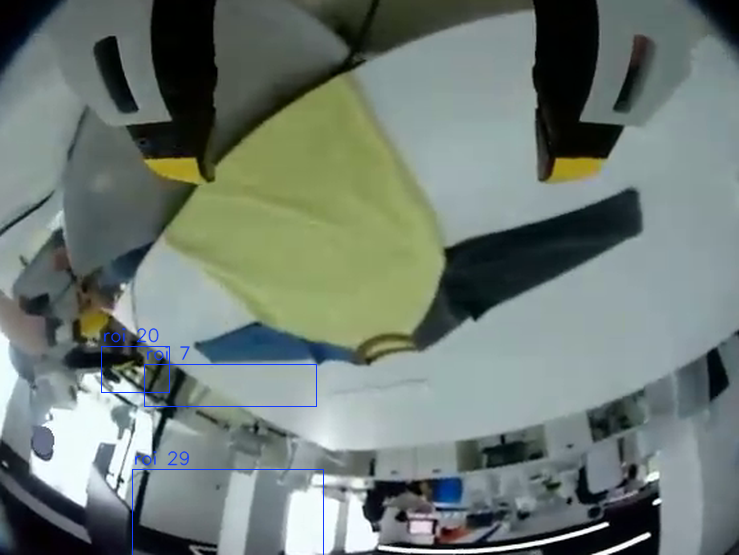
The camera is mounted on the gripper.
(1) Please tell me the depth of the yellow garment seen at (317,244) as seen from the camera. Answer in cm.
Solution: The yellow garment seen at (317,244) is at a depth of 36.8 cm.
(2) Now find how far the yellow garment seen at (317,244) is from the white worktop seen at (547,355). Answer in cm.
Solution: A string stretched from the white worktop seen at (547,355) to the yellow garment seen at (317,244) would measure 52.1 cm.
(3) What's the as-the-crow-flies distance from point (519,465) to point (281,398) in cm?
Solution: The straight-line distance between point (519,465) and point (281,398) is 207.3 cm.
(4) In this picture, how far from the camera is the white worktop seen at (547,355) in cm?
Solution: From the viewpoint of this photo, the white worktop seen at (547,355) is 50.5 cm away.
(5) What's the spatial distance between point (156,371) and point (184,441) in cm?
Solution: Between point (156,371) and point (184,441), the distance is 335.1 cm.
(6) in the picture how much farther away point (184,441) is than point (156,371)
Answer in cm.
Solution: With point (156,371) set to zero depth, point (184,441) sits at 195.5 cm.
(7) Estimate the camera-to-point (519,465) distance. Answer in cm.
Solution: The camera is separated from point (519,465) by 165.6 cm.
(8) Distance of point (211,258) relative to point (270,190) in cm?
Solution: The direct distance between point (270,190) and point (211,258) works out to 17.2 cm.
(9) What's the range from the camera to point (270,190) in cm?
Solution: Along the camera's viewing axis, point (270,190) is 31.5 cm out.
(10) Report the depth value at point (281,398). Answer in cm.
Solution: Looking through the camera, point (281,398) is about 77.7 cm away.
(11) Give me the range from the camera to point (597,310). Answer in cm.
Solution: In this image, the depth of point (597,310) is roughly 39.6 cm.
